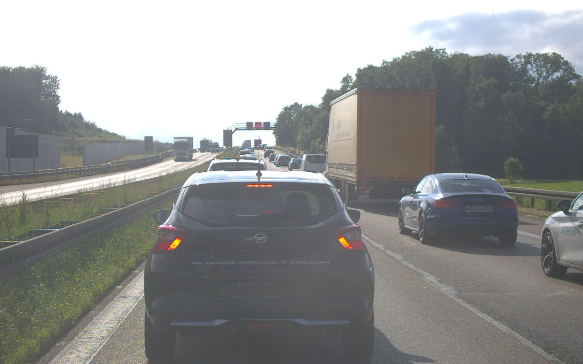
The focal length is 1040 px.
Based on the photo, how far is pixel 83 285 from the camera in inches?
466

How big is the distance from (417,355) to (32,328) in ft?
10.6

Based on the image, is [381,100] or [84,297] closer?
[84,297]

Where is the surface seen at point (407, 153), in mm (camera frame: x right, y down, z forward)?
(3830, -794, 33676)

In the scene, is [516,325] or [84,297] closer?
[516,325]

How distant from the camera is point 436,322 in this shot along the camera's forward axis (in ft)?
33.7

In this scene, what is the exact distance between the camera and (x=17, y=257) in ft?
32.0

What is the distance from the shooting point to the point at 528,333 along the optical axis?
9.51 meters

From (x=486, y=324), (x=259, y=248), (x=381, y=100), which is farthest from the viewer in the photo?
(x=381, y=100)

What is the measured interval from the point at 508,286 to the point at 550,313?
2.62 m

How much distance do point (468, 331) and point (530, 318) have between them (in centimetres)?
120

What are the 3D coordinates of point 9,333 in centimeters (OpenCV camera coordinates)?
(-221, 122, 821)

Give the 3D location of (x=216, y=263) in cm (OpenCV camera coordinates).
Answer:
(-53, 62, 761)

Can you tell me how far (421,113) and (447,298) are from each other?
72.5 feet

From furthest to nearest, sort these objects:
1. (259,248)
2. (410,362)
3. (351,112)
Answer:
(351,112), (410,362), (259,248)

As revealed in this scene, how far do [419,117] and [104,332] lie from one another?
25227 millimetres

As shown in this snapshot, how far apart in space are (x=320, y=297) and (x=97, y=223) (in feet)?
26.1

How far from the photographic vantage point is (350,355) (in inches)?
314

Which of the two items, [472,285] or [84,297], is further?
[472,285]

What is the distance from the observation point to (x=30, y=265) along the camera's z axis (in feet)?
33.8

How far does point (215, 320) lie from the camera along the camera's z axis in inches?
296

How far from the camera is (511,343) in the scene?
906cm

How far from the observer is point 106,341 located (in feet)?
29.4
